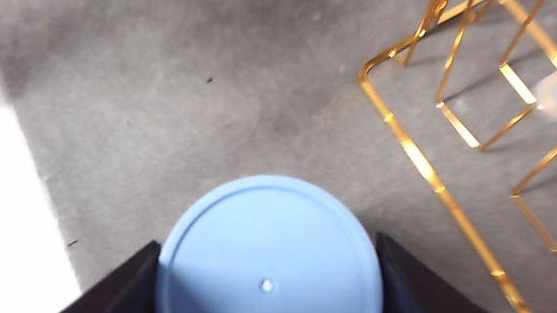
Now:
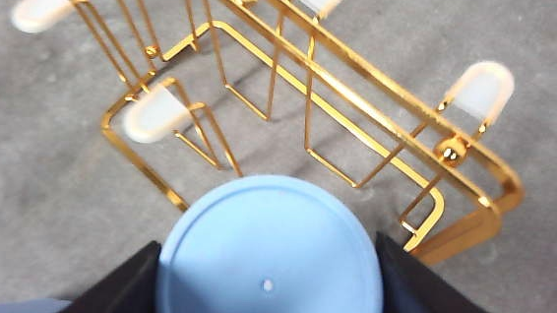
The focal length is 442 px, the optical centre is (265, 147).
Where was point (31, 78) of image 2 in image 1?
[297, 11]
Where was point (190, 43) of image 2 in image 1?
[463, 11]
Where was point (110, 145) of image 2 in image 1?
[365, 96]
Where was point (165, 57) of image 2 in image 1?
[440, 20]
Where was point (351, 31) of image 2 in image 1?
out of view
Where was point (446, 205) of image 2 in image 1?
out of view
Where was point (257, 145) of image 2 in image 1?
[521, 135]
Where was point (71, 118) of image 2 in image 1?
[330, 60]
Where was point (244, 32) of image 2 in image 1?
[530, 11]
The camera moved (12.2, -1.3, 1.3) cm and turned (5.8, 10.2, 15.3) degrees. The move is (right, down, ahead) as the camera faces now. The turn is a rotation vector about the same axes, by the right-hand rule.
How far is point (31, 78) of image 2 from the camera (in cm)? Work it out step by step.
In image 1: (297, 11)
Lens distortion: small
Corrected for the turn = (297, 11) rotated by (-5.8, -10.2, -15.3) degrees = (188, 64)
Shift in x = 188 - 31 = 157 px
Pixels from centre = 188 - 265 = -77 px
Depth = (focal length * move right - pixels from centre * move ahead) / shift = (442 * 12.2 - (-77) * 1.3) / 157 = (5392.4 - (-100.1)) / 157 = 5492.5 / 157 = 35.0 cm
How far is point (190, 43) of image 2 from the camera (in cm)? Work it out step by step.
In image 1: (463, 11)
Lens distortion: small
Corrected for the turn = (463, 11) rotated by (-5.8, -10.2, -15.3) degrees = (338, 31)
Shift in x = 338 - 190 = 148 px
Pixels from centre = 338 - 265 = 73 px
Depth = (focal length * move right - pixels from centre * move ahead) / shift = (442 * 12.2 - 73 * 1.3) / 148 = (5392.4 - 94.9) / 148 = 5297.5 / 148 = 35.8 cm
